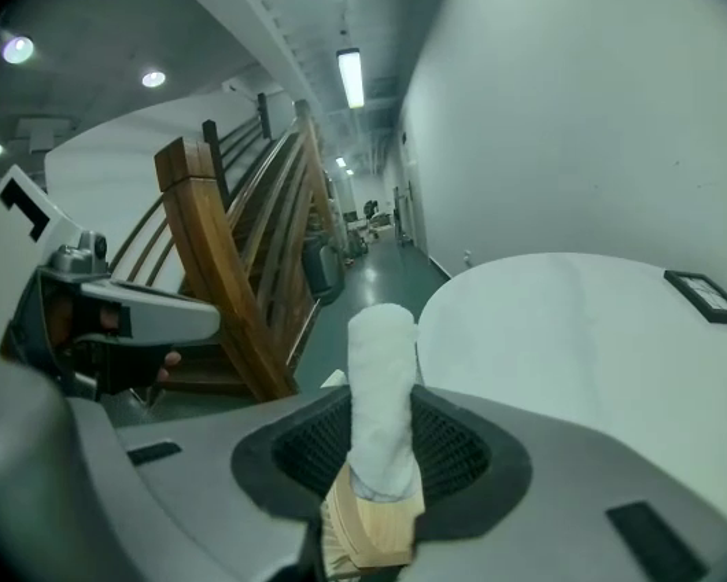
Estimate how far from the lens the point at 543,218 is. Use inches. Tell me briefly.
That's 23 inches.

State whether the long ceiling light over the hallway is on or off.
on

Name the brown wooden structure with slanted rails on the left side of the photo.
a staircase

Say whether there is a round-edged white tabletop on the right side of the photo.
yes

